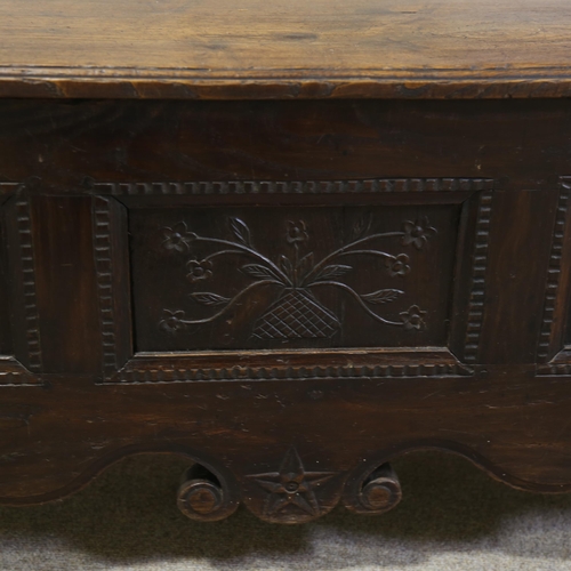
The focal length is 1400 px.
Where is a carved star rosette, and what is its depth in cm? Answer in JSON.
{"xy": [291, 492], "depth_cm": 166.4}
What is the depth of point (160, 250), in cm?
154.3
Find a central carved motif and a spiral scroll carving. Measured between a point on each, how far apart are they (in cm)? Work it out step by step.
Central carved motif: at (296, 278), depth ≈ 156.7 cm
Spiral scroll carving: at (204, 496), depth ≈ 166.4 cm
Offset across the image ≈ 28.0 cm
Depth offset = 166.4 - 156.7 = 9.7 cm
Total distance = sqrt(offset across the image^2 + depth offset^2) = sqrt(28.0^2 + 9.7^2) = 29.6 cm
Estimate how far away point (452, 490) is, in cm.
192.9
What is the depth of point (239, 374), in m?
1.597
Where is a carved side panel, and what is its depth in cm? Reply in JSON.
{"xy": [289, 279], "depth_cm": 156.8}
